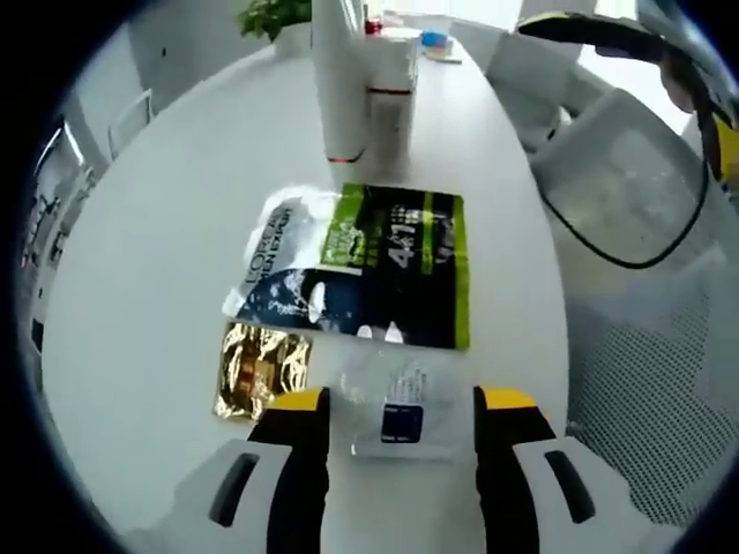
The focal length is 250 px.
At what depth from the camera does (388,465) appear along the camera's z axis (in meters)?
0.11

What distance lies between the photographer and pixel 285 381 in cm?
12.3

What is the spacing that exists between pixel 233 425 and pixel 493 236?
0.22 meters

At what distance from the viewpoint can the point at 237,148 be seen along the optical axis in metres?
0.22

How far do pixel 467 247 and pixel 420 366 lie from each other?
8.7 centimetres

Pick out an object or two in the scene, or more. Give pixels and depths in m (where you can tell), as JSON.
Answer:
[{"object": "black cable", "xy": [637, 264]}, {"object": "mesh chair", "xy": [647, 381]}, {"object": "dark label", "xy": [402, 410], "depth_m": 0.121}, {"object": "white round table", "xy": [150, 231]}]

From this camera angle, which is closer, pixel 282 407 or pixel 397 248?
pixel 282 407

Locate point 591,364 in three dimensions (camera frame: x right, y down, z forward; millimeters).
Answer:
(151, 60, 133)

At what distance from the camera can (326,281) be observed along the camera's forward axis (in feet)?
0.49

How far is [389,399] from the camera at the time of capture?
12.4cm

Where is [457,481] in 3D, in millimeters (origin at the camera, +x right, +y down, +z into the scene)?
(37, 113, 103)

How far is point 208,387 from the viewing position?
116mm

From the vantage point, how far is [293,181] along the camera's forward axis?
188mm

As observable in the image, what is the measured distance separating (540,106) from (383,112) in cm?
141.8

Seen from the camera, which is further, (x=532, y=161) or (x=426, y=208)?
(x=532, y=161)

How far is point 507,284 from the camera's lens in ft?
0.51

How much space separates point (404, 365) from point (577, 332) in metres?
0.13

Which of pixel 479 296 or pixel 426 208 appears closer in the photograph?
pixel 479 296
